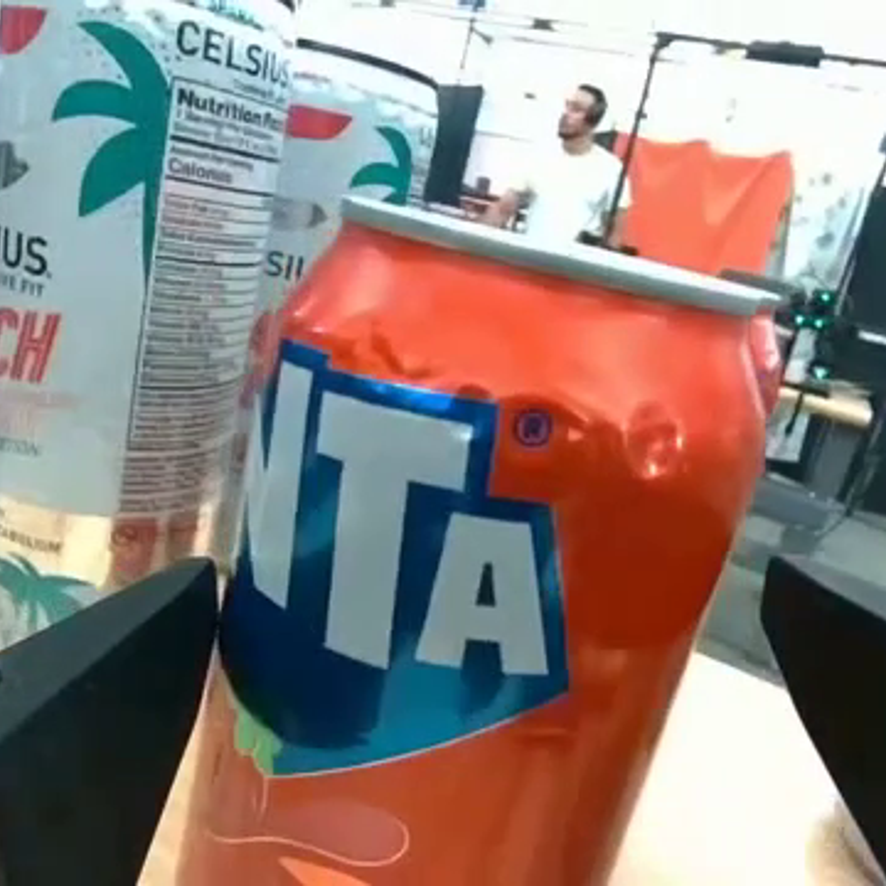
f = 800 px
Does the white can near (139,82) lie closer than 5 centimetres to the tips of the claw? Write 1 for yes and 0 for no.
0

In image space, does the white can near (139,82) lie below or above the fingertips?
above

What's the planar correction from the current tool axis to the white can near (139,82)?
left: 6.1 centimetres; up: 6.7 centimetres

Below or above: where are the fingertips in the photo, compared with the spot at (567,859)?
above

